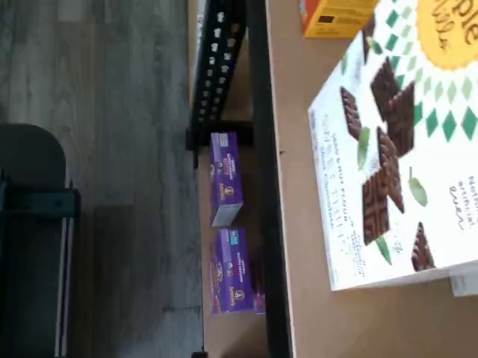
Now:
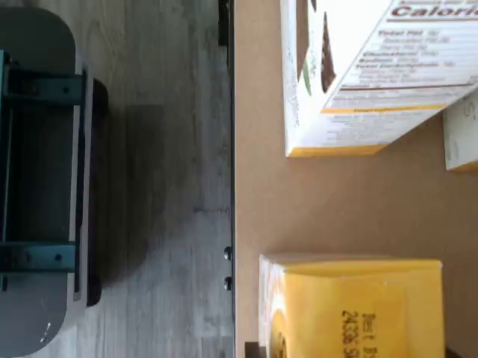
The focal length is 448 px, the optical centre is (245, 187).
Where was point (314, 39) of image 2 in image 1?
[399, 230]
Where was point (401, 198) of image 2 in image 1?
[425, 324]
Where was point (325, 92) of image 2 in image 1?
[417, 270]
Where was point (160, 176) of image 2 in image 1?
[129, 276]
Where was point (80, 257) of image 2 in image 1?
out of view
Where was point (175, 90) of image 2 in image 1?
[144, 191]
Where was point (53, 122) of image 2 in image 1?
[41, 234]
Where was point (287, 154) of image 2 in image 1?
[333, 289]
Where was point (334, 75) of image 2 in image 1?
[435, 267]
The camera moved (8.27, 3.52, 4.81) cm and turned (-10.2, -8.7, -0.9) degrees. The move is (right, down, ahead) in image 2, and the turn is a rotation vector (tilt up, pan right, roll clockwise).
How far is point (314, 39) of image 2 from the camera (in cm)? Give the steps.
Same point in image 1: (399, 230)
Lens distortion: small
With the camera's turn undone = (399, 230) rotated by (10.2, 8.7, 0.9) degrees = (480, 153)
Disparity in x = 480 - 314 = 166 px
Pixels from centre = 480 - 245 = 235 px
Depth = (focal length * move right - pixels from centre * move ahead) / disparity = (448 * 8.27 - 235 * 4.81) / 166 = (3704.96 - 1130.35) / 166 = 2574.61 / 166 = 15.5 cm
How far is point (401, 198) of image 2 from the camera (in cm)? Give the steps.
Same point in image 1: (425, 324)
Lens distortion: small
With the camera's turn undone = (425, 324) rotated by (10.2, 8.7, 0.9) degrees = (499, 251)
Disparity in x = 499 - 401 = 98 px
Pixels from centre = 499 - 245 = 254 px
Depth = (focal length * move right - pixels from centre * move ahead) / disparity = (448 * 8.27 - 254 * 4.81) / 98 = (3704.96 - 1221.74) / 98 = 2483.22 / 98 = 25.3 cm
